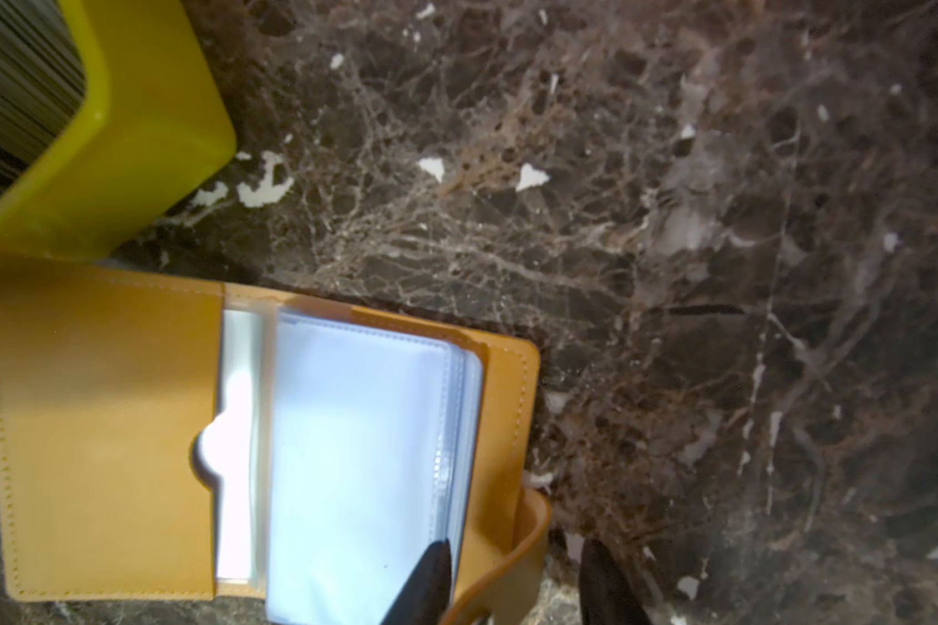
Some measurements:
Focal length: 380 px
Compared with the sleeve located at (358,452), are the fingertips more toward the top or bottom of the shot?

bottom

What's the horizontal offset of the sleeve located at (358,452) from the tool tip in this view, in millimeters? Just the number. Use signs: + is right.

-44

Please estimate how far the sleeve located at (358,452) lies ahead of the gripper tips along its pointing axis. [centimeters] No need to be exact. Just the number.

2

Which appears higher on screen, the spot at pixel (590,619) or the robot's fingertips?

the robot's fingertips

